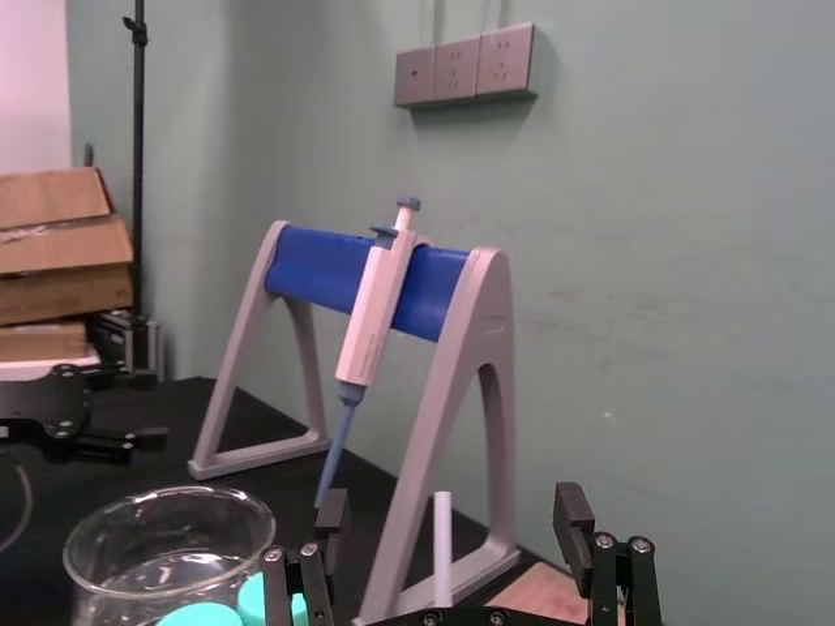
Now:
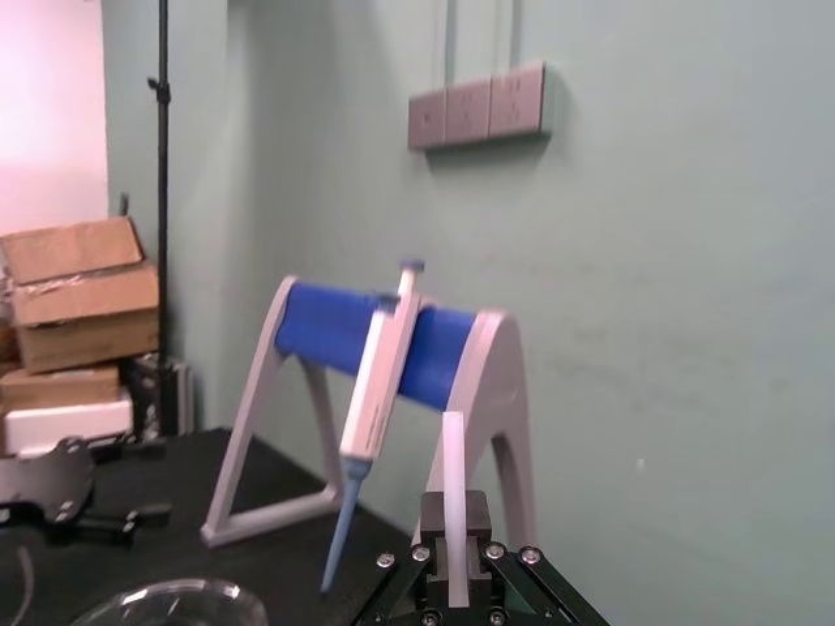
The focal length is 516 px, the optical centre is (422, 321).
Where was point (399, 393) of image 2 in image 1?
[393, 326]
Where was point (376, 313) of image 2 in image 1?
[374, 246]
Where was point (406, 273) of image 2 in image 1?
[403, 211]
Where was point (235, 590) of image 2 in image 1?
[242, 495]
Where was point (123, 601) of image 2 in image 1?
[134, 501]
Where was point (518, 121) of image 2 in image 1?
[505, 81]
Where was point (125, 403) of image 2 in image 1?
[93, 359]
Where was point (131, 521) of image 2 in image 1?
[129, 440]
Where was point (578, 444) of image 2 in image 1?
[550, 396]
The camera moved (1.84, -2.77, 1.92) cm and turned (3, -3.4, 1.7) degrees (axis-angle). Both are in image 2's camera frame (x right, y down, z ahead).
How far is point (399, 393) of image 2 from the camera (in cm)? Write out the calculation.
In image 1: (393, 326)
Lens distortion: small
Without the rotation = (393, 326) rotated by (-3, 3.4, -1.7) degrees = (424, 353)
Shift in y = 353 - 393 = -40 px
Pixels from centre = 353 - 321 = 32 px
Depth = (focal length * move down - pixels from centre * move ahead) / shift = (516 * (-2.77) - 32 * 1.92) / (-40) = (-1429.32 - 61.44) / (-40) = -1490.76 / (-40) = 37.3 cm
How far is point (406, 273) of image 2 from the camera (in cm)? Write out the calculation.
In image 1: (403, 211)
Lens distortion: small
Without the rotation = (403, 211) rotated by (-3, 3.4, -1.7) degrees = (431, 239)
Shift in y = 239 - 273 = -34 px
Pixels from centre = 239 - 321 = -82 px
Depth = (focal length * move down - pixels from centre * move ahead) / shift = (516 * (-2.77) - (-82) * 1.92) / (-34) = (-1429.32 - (-157.44)) / (-34) = -1271.88 / (-34) = 37.4 cm
